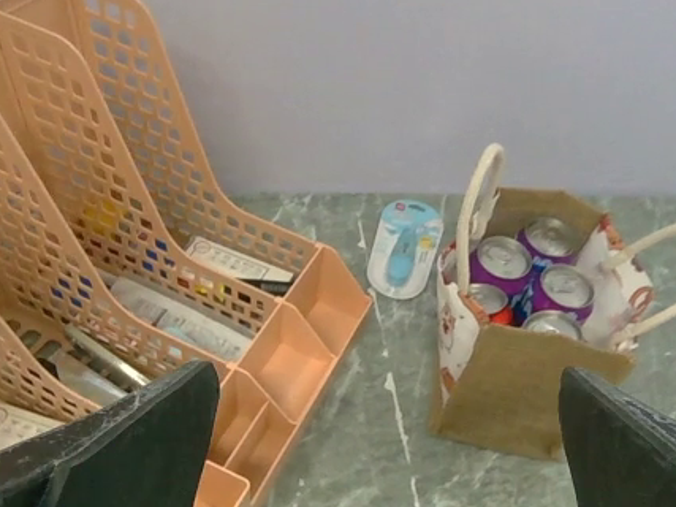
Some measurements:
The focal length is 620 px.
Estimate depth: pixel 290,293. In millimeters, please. 571 mm or so.
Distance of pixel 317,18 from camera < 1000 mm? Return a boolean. true
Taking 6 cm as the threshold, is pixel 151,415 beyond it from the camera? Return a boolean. true
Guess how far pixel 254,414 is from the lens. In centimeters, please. 54.7 cm from the camera.
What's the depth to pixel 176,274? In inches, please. Estimated at 24.1 in.
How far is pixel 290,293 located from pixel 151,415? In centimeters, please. ~46.2 cm
